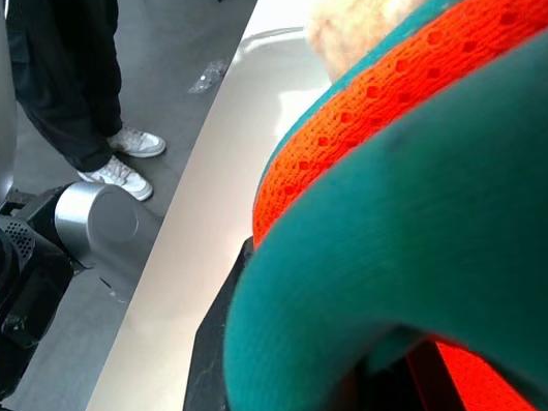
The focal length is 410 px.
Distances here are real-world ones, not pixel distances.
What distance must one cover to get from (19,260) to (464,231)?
301 millimetres

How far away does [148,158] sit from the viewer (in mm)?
1368

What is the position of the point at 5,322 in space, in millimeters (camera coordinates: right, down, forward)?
(-169, 74, 253)

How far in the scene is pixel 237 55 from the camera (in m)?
0.386

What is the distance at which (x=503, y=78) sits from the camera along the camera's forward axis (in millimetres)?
46

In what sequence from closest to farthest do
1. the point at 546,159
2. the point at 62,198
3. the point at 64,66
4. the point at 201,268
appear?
1. the point at 546,159
2. the point at 201,268
3. the point at 62,198
4. the point at 64,66

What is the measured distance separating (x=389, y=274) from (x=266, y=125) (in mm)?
288

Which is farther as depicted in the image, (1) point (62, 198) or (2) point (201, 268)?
(1) point (62, 198)

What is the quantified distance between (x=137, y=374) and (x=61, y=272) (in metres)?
0.146

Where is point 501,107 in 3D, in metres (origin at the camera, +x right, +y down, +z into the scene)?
(0.026, -0.011, 0.046)

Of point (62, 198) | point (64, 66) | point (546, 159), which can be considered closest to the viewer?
point (546, 159)

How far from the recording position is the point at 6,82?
199 millimetres

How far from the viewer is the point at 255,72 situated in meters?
0.373

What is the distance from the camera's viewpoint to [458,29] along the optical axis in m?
0.052

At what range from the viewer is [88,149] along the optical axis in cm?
117.8

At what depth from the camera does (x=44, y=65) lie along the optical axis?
0.923 meters

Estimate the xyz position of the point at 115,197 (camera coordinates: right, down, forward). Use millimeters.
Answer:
(-150, -8, 384)

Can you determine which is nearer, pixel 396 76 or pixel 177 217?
pixel 396 76

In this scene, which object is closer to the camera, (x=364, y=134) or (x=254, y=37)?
(x=364, y=134)

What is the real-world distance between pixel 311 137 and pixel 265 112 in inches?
11.33

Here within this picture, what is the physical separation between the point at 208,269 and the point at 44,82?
0.927m

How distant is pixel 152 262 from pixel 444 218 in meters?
0.224

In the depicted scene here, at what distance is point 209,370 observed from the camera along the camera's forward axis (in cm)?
6.4
